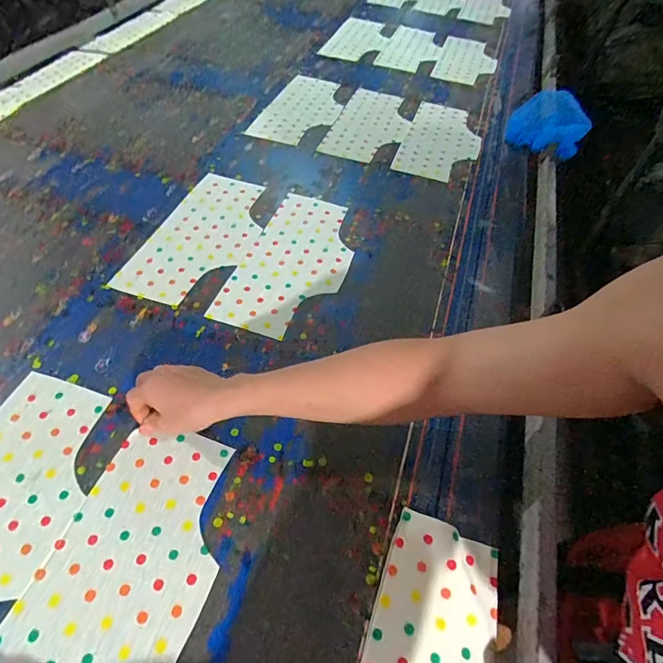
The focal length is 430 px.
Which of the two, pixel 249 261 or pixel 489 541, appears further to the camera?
pixel 249 261

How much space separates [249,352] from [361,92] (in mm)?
807

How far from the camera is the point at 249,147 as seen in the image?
90.3cm

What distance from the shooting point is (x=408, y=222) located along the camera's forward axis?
2.598 ft

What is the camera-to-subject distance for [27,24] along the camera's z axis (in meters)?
1.71

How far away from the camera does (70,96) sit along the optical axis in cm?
96.6

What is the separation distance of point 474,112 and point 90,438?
1088 millimetres

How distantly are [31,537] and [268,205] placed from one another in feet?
1.95

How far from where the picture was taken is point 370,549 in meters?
0.45

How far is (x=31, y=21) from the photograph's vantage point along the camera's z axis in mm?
1699

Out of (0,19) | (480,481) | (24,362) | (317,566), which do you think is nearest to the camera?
(317,566)

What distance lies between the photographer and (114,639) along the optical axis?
39.2 centimetres

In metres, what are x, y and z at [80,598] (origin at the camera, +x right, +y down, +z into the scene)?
(-0.241, 0.257, 0.409)

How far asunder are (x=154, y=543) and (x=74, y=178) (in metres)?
0.69

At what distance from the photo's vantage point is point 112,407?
52.9 centimetres

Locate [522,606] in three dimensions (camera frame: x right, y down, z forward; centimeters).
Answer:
(19.3, 27.8, 43.1)

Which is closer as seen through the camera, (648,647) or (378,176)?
(648,647)

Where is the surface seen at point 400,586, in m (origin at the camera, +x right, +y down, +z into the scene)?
(0.071, 0.259, 0.434)

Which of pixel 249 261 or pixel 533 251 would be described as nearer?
pixel 249 261

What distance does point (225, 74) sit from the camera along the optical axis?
1.10m

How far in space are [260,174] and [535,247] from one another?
541 millimetres

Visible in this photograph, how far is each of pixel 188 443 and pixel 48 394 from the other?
0.20 metres

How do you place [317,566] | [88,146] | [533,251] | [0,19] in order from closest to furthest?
[317,566], [533,251], [88,146], [0,19]
